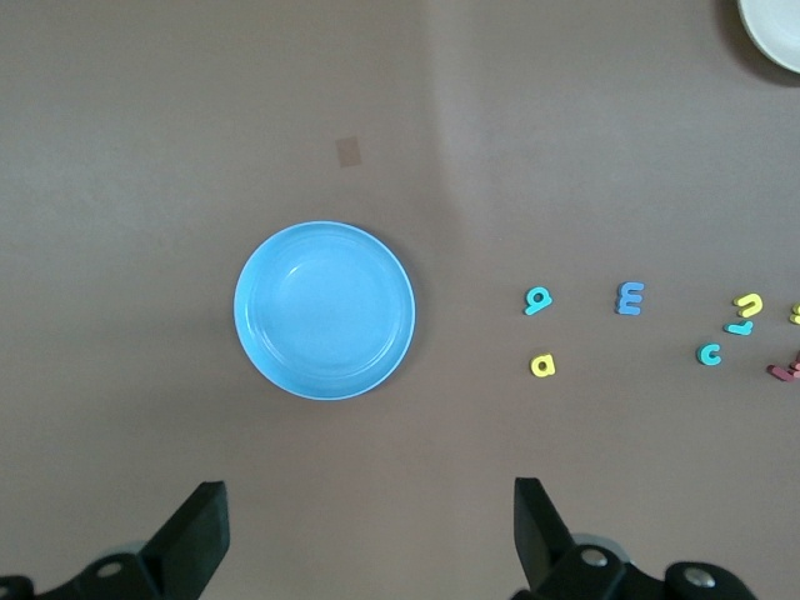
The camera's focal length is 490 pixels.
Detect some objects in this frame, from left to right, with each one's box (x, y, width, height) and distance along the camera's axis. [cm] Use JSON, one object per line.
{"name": "blue plate", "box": [234, 221, 181, 179], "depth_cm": 54.9}
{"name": "blue plastic letter", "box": [525, 286, 27, 30], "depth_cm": 54.4}
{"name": "blue plastic letter", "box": [616, 281, 29, 35], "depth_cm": 53.8}
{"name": "blue plastic letter", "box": [696, 344, 25, 22], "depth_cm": 54.4}
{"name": "blue plastic letter", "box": [724, 320, 28, 16], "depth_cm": 53.7}
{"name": "yellow plastic letter", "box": [734, 292, 28, 27], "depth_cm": 53.5}

